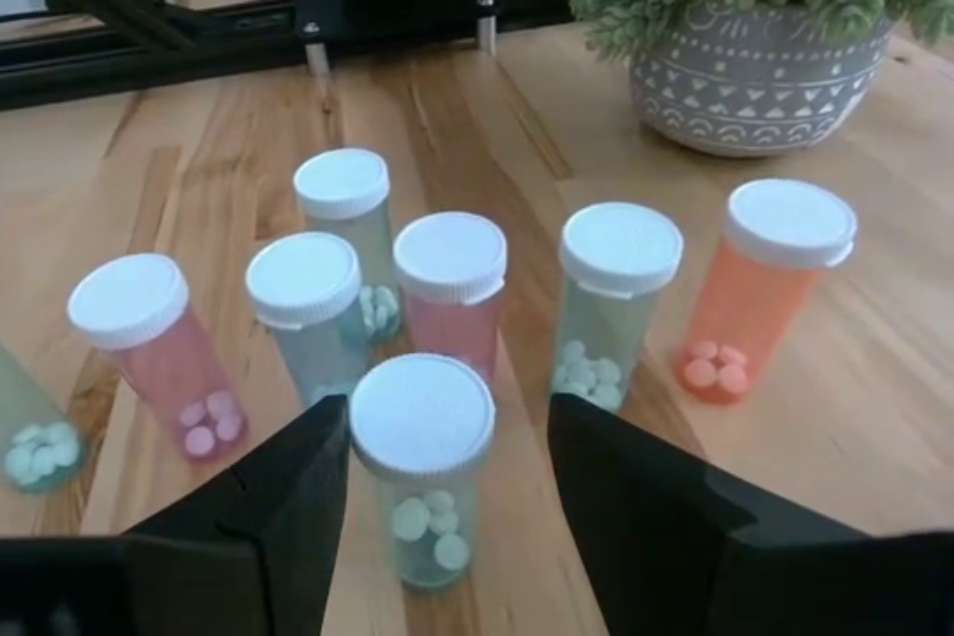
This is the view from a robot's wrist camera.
With pixel x increasing to the right, is the pink bottle located at (128, 308)'s x-coordinate minus the image centre's x positive or negative?
=> negative
Does nudging the orange bottle located at (790, 221) on its right side, as the camera sees it, move it farther or closer, relative to the pink bottle located at (128, 308)?
=> closer
